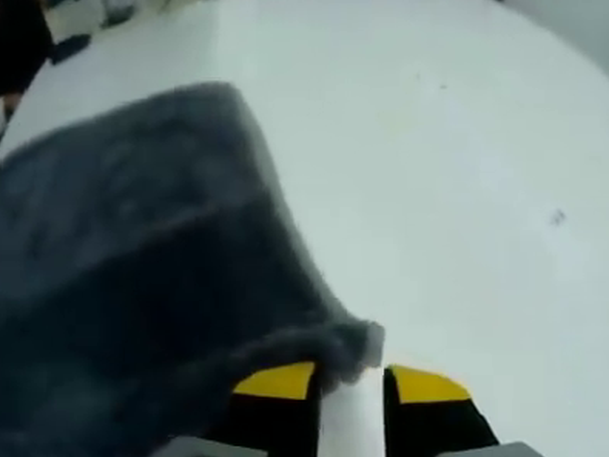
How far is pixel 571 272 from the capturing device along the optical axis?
0.20 meters

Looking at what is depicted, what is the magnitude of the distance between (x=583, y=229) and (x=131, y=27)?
2.549ft

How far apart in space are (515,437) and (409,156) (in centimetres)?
23.6

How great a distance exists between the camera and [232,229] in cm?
21.2

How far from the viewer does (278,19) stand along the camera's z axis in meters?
0.46

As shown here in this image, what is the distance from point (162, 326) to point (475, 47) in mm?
562

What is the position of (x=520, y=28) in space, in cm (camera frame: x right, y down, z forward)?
(48.7, -46.7, 52.9)

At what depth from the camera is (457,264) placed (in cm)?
21.0

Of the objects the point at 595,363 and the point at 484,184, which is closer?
the point at 595,363

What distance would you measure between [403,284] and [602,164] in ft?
1.08

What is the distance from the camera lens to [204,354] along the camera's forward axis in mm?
163

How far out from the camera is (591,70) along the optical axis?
1.492 ft

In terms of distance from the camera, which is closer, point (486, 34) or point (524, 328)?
point (524, 328)

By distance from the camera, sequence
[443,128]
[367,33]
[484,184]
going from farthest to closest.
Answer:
[367,33] → [443,128] → [484,184]

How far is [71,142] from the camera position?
26.5cm

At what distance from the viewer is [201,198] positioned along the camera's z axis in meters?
0.22

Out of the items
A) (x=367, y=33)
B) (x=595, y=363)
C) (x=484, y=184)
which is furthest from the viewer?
(x=367, y=33)

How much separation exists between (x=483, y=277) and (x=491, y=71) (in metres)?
0.34

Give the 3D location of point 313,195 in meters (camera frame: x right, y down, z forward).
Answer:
(0.007, -0.025, 0.246)

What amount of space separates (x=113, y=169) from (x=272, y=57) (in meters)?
0.24

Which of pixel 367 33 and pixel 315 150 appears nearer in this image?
pixel 315 150

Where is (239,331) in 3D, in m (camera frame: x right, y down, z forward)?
(-0.036, 0.056, 0.171)

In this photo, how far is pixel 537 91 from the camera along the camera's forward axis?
0.35m
